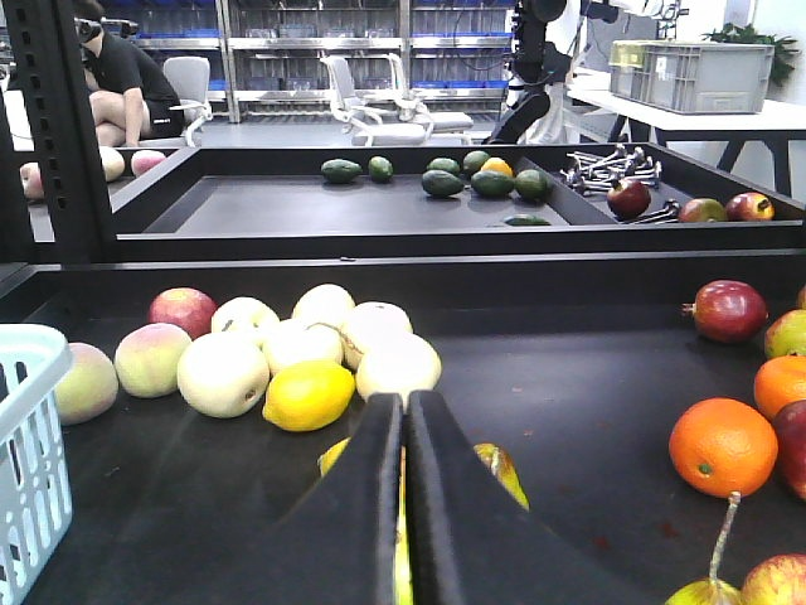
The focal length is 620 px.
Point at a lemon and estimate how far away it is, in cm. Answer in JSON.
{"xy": [309, 393], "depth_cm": 57.7}
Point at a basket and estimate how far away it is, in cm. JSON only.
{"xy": [38, 459], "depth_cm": 42.3}
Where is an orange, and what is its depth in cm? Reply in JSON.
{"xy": [723, 444], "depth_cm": 48.5}
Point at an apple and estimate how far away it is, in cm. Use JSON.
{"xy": [85, 393], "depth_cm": 59.7}
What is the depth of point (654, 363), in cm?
71.7
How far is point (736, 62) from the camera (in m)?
2.03
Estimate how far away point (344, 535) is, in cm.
7.0
